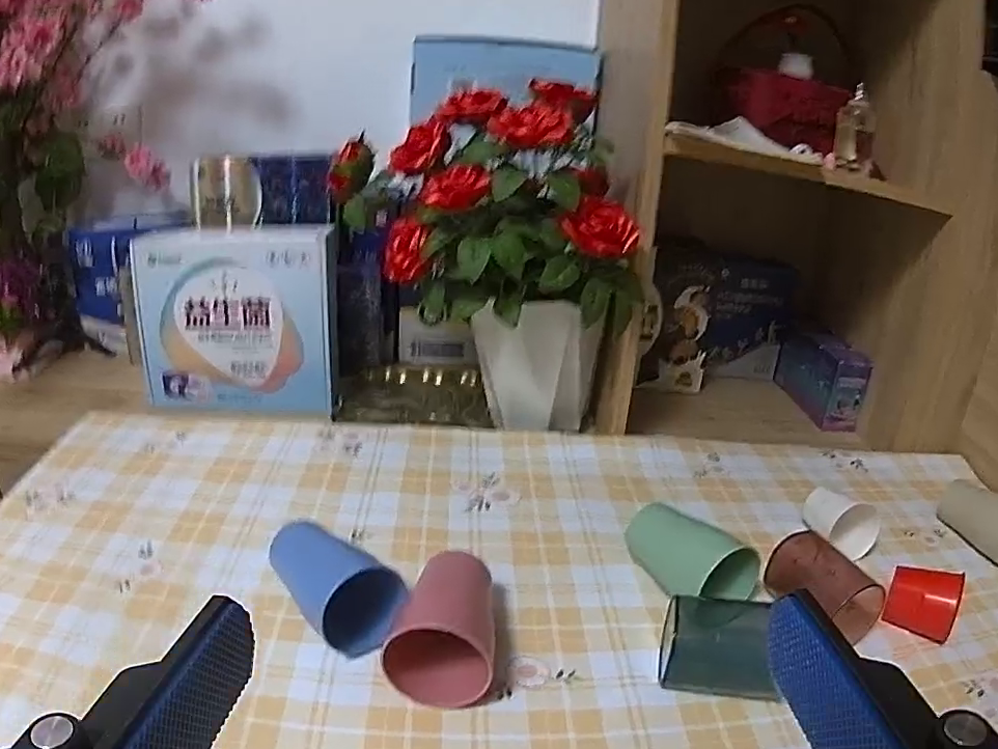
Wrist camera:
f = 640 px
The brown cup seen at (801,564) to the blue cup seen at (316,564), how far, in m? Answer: 0.368 m
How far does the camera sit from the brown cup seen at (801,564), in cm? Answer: 46.2 cm
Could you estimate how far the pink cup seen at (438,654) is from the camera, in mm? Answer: 421 mm
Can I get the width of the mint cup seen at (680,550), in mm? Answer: 63 mm
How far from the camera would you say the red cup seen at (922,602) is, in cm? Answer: 43.6 cm
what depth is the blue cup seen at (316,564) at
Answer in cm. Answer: 41.6 cm
